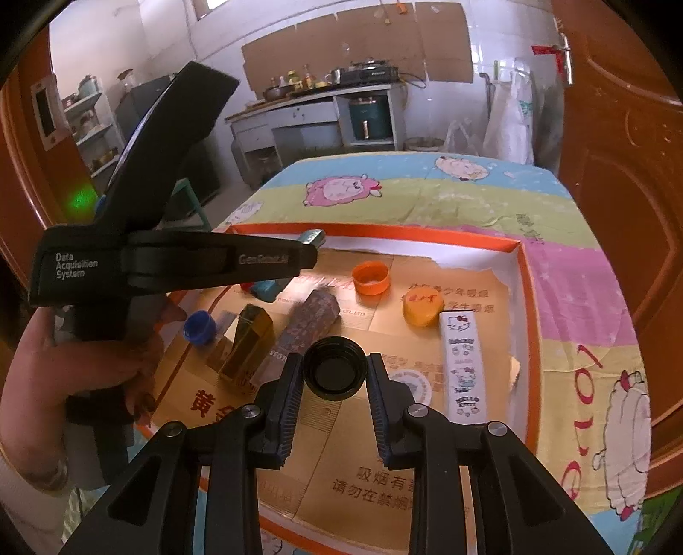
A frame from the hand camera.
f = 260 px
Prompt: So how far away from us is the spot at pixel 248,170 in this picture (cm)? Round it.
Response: 188

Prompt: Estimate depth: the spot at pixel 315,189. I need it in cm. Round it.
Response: 38

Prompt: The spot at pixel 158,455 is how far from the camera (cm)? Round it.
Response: 5

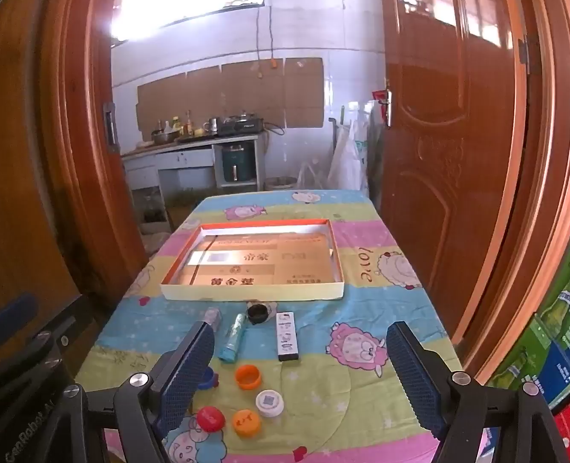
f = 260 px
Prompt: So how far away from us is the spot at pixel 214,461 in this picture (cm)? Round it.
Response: 18

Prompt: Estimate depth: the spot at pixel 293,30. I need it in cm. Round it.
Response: 182

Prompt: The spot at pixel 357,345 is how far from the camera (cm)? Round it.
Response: 31

